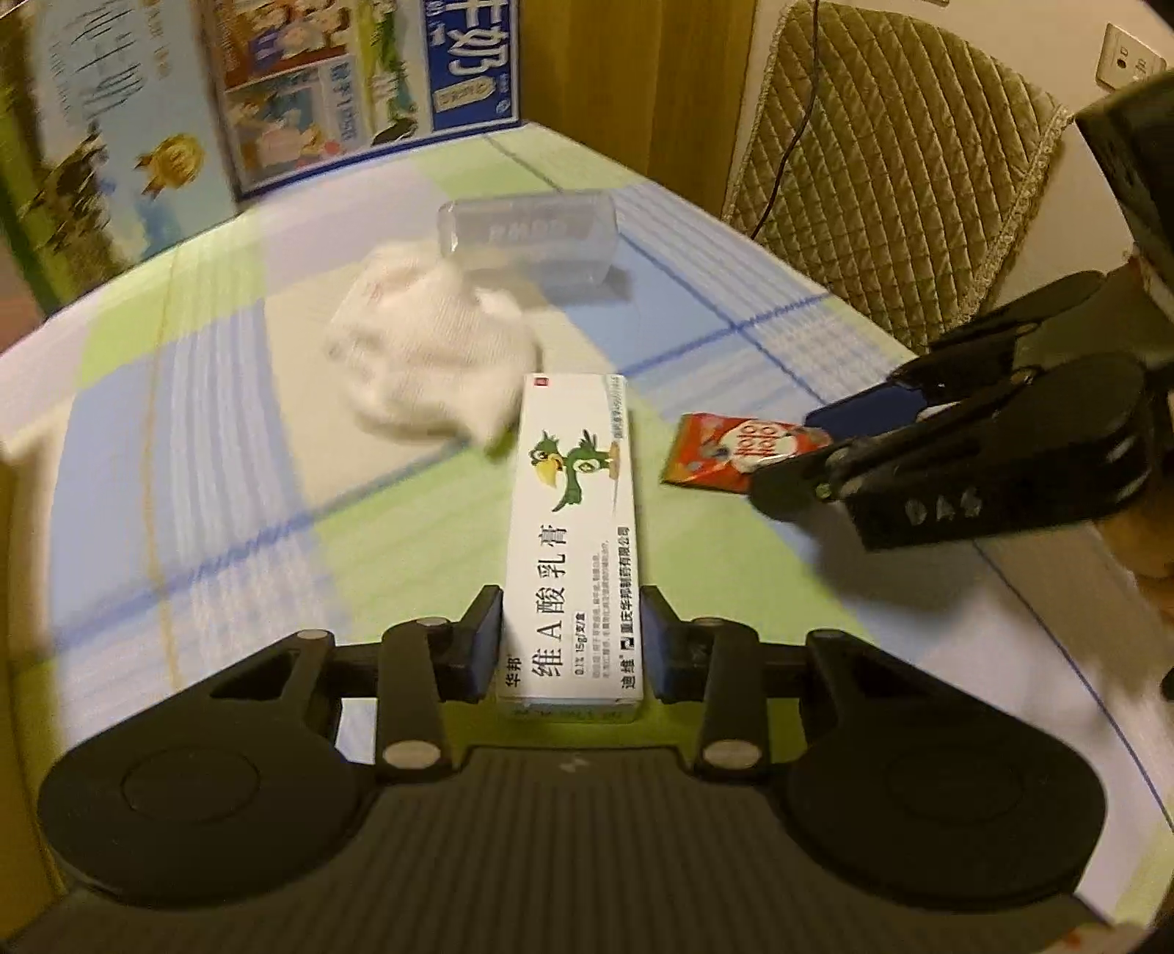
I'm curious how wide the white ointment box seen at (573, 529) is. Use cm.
Looks like 3.8cm.
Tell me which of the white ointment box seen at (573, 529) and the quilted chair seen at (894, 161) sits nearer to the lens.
The white ointment box, it seems.
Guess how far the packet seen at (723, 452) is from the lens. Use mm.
The depth is 203mm.
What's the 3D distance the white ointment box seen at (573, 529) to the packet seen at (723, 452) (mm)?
That's roughly 74mm.
